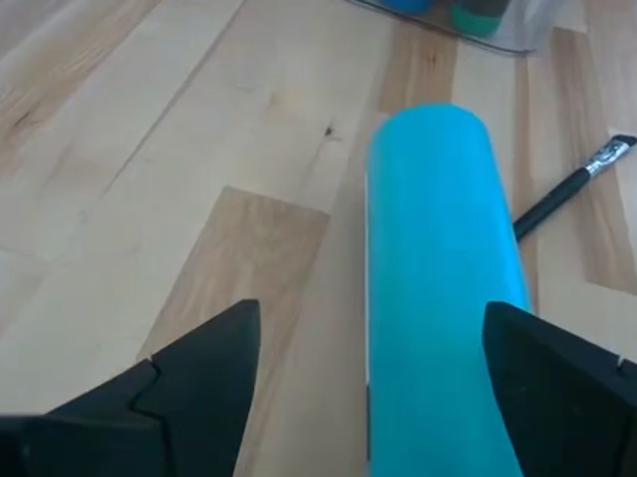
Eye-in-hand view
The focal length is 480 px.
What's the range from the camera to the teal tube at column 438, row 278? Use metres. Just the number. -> 0.132
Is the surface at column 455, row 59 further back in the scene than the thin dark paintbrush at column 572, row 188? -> yep
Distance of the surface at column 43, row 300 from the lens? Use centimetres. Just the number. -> 16.4
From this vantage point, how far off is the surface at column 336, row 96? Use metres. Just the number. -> 0.249
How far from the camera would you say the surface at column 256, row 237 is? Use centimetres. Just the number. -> 18.9
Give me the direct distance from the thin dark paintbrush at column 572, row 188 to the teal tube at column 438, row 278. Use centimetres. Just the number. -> 12.9
